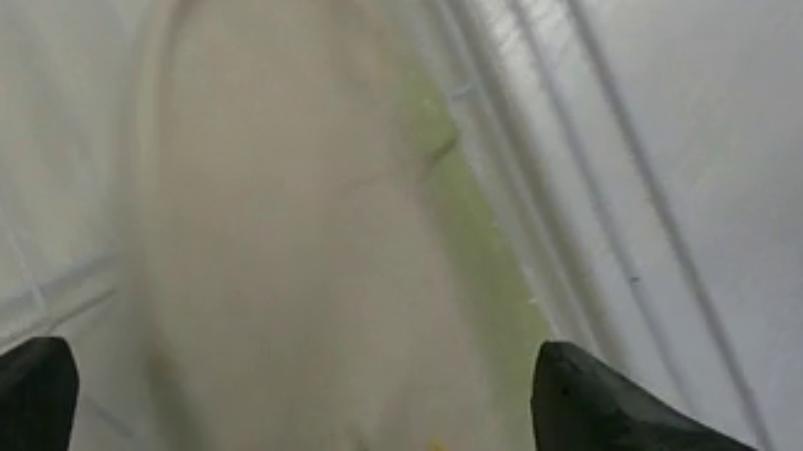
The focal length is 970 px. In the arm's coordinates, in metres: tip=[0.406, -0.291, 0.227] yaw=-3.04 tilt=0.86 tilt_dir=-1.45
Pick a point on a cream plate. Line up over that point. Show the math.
Cream plate: at (330, 387)
Going straight down, the gripper lands at: (309, 334)
Offset right in the image ≈ 0.003 m
Offset up in the image ≈ -0.011 m
Image right, in the arm's axes = (cos(yaw), sin(yaw)) = (cos(-3.04), sin(-3.04)) = (-0.995, -0.101)
Image up, in the arm's axes = (-sin(yaw), cos(yaw)) = (0.101, -0.995)
Move = offset right × image right + offset up × image up = 0.003 × (-0.995, -0.101) + (-0.011) × (0.101, -0.995) = (-0.004, 0.011) m
Goal = tip + move = (0.406, -0.291) + (-0.004, 0.011) = (0.402, -0.280) m
Length of the move = √((-0.004)² + 0.011²) = 0.012 m
Lined up before moving (within 0.02 m)? 0.012 < 0.02, so yes
